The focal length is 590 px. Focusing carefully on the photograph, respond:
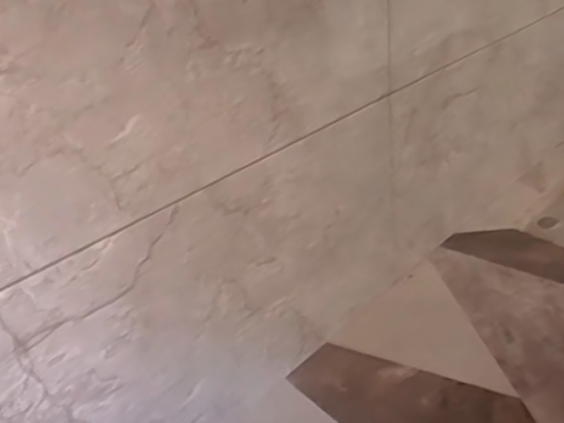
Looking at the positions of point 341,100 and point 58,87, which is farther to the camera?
point 341,100

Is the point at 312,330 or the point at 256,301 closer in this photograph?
the point at 256,301

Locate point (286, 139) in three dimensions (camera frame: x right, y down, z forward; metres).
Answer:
(0.006, -0.076, 0.618)

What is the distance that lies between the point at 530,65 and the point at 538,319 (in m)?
0.44

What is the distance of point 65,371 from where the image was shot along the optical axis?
523mm

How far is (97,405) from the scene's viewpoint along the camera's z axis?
0.56 m

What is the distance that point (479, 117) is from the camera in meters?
0.91

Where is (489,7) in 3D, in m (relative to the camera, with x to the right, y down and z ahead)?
(0.302, -0.298, 0.814)

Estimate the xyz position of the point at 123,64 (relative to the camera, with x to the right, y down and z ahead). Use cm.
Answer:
(-12.1, -11.4, 46.5)

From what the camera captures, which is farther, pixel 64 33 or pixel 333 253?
pixel 333 253

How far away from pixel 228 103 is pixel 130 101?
101mm

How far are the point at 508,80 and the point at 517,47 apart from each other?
0.173ft

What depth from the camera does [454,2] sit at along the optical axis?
0.75 meters

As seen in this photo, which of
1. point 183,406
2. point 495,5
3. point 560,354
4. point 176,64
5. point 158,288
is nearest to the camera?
point 176,64

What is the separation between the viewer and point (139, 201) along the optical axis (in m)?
0.52

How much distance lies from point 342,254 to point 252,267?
0.504 feet

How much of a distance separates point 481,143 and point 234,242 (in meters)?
0.50

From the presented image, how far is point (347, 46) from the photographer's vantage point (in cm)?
64.1

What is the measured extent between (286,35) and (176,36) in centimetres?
12.1

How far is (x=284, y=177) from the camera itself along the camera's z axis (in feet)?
2.09

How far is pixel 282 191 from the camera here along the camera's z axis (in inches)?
25.27

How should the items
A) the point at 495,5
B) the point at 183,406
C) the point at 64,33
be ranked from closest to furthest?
the point at 64,33 → the point at 183,406 → the point at 495,5

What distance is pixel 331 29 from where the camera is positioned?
61.1 cm
